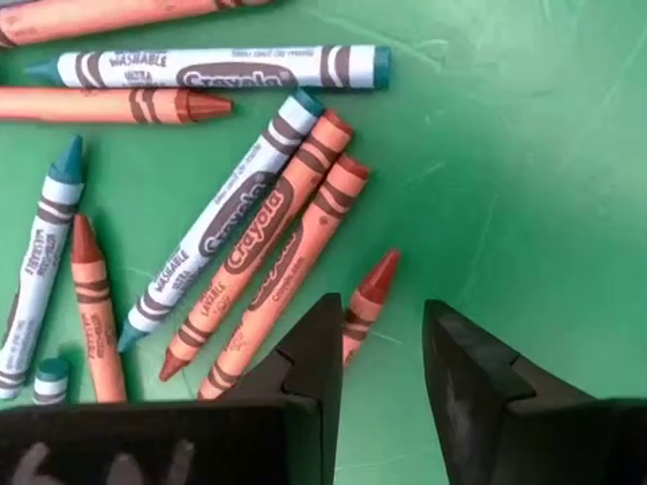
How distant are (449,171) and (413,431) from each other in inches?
2.93

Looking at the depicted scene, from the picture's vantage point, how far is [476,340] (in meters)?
0.079

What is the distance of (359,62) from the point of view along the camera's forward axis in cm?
9.4

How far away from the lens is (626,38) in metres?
0.087

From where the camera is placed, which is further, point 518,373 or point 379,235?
point 379,235

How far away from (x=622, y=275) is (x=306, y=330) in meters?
0.077

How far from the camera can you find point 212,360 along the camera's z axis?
0.131 m

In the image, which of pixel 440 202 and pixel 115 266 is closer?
pixel 440 202

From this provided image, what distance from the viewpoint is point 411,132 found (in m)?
0.102

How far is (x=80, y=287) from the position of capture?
0.411 ft

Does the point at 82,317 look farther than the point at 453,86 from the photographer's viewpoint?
Yes

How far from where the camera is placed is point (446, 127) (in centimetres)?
10.0

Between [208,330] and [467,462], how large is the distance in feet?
0.245

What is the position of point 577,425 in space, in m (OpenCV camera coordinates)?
(0.026, 0.019, 0.043)

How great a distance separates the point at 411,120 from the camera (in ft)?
0.331

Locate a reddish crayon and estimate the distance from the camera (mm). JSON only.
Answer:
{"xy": [365, 299], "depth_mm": 110}

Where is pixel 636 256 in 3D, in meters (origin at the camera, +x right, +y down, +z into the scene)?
(0.074, 0.003, 0.099)

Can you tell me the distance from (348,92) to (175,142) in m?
0.047
